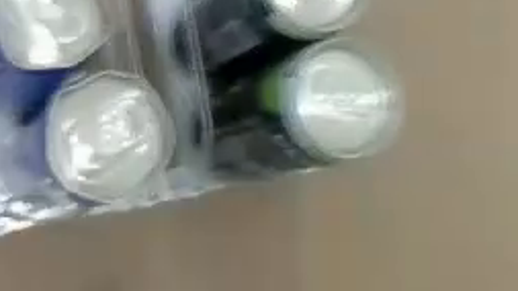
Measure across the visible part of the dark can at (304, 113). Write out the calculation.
Physical size ≈ 4.8 cm
Opposite edges: (293, 56), (314, 165)
Size in pixels = √((314 − 293)² + (165 − 56)²) = 111 px
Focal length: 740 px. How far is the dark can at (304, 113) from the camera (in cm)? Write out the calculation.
Distance = focal length × physical size ÷ size in pixels = 740 × 4.8 ÷ 111 = 32.0 cm
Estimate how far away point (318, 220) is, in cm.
48.5
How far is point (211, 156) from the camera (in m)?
0.42
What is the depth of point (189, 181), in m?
0.43
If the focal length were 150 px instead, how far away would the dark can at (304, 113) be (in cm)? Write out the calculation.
Distance = focal length × physical size ÷ size in pixels = 150 × 4.8 ÷ 111 = 6.5 cm
